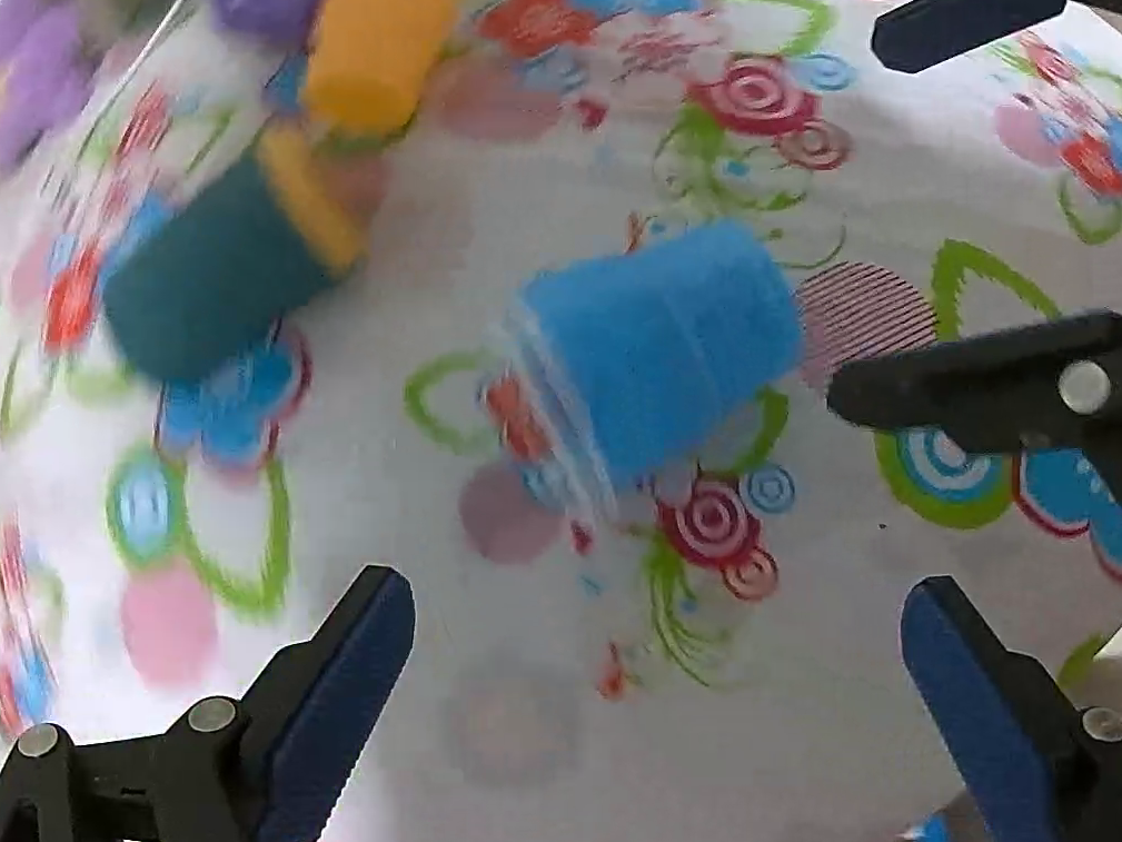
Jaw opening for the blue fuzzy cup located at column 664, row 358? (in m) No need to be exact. I'd estimate 0.08 m.
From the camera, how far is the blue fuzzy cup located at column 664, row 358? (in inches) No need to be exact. About 7 in.
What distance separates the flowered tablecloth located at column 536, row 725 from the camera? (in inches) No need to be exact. It's roughly 8 in from the lens.
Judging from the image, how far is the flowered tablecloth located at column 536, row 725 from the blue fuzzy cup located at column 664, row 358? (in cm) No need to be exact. ~12 cm
